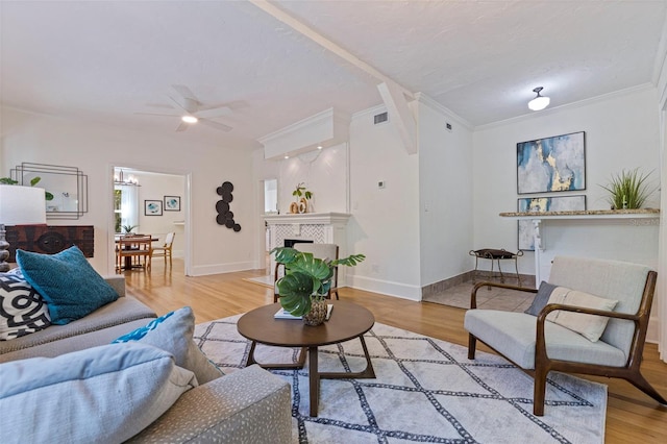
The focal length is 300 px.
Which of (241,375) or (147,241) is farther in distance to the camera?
(147,241)

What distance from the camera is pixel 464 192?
5094 millimetres

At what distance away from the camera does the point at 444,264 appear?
454cm

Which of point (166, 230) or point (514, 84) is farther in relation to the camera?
point (166, 230)

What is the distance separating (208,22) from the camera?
2.47 m

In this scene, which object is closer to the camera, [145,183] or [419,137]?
[419,137]

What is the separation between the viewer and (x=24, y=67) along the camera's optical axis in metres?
3.15

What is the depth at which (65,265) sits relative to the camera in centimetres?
191

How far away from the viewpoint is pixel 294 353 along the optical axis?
8.05 ft

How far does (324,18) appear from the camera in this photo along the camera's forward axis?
2.42m

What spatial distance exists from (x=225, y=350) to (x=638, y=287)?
2840 mm

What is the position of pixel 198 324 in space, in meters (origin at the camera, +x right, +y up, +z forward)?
(-1.39, -1.05, 3.07)

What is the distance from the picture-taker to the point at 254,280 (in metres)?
5.39

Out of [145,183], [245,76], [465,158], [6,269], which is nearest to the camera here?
[6,269]

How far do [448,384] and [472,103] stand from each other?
12.5 ft

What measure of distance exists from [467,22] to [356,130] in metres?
2.37

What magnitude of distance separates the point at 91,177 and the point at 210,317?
11.5 feet

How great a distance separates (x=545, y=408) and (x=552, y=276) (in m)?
0.95

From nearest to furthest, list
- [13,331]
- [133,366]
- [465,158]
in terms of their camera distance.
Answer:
[133,366]
[13,331]
[465,158]

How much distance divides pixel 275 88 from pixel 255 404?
12.0 ft

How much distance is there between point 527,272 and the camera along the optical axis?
4855 mm

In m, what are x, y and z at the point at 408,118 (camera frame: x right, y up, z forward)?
(0.95, 1.33, 3.84)

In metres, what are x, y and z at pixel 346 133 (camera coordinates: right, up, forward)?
(0.21, 1.41, 4.79)
